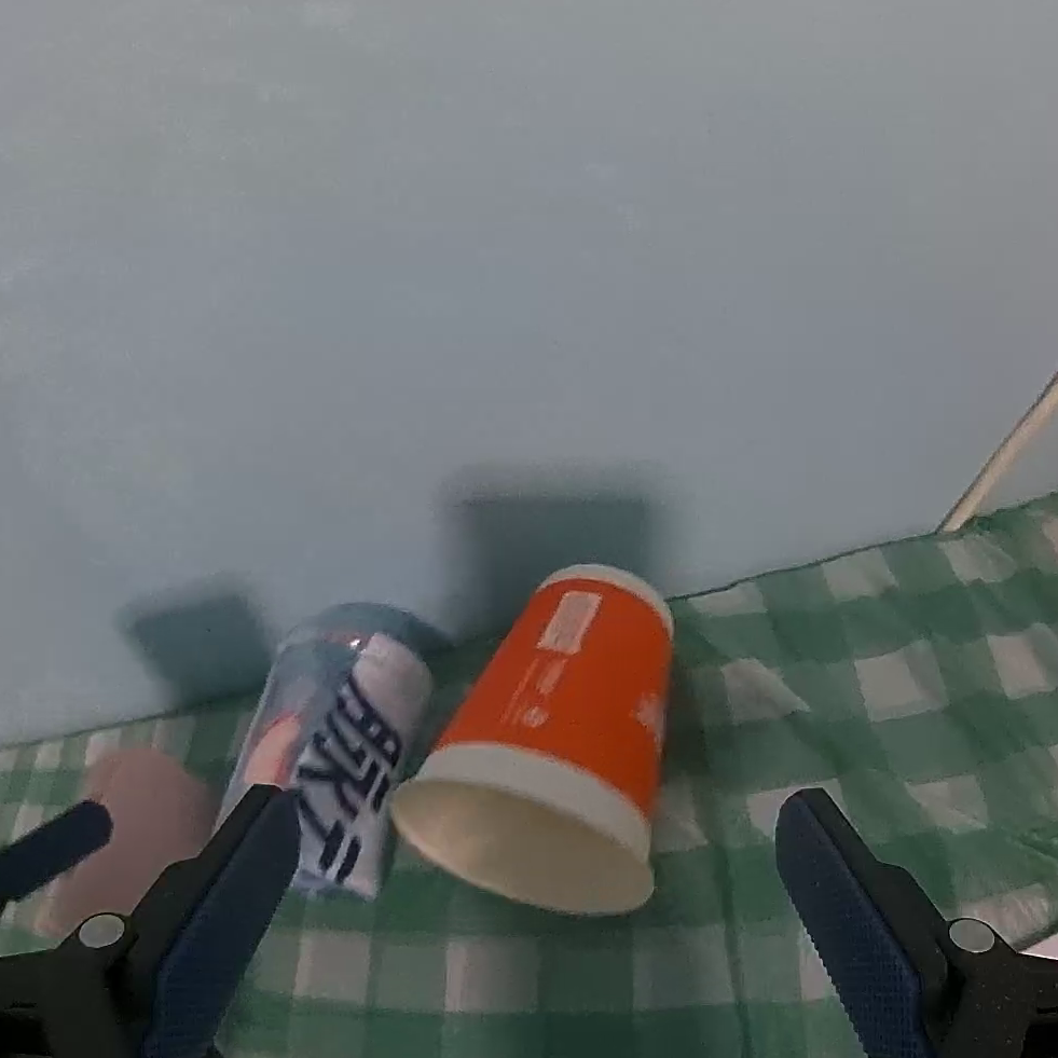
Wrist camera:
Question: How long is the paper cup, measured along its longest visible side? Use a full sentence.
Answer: Based on the photo, the length of the paper cup is estimated at 117 millimeters.

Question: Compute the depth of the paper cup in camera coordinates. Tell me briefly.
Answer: The camera depth at the paper cup is 172 millimeters.

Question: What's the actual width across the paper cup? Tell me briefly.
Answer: The paper cup has a width of 68 millimeters.

